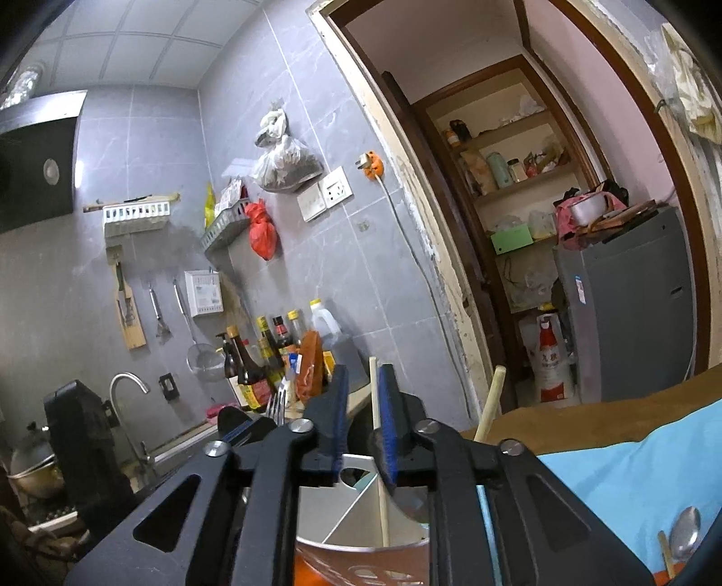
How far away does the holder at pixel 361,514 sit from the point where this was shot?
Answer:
Estimated at 5.1 inches.
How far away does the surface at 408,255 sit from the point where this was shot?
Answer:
Estimated at 24.2 inches.
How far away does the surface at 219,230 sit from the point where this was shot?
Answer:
Estimated at 32.4 inches.
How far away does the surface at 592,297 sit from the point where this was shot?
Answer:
Estimated at 25.5 inches.
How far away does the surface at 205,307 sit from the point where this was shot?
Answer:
Estimated at 32.5 inches.
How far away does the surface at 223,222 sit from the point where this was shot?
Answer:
Estimated at 31.2 inches.
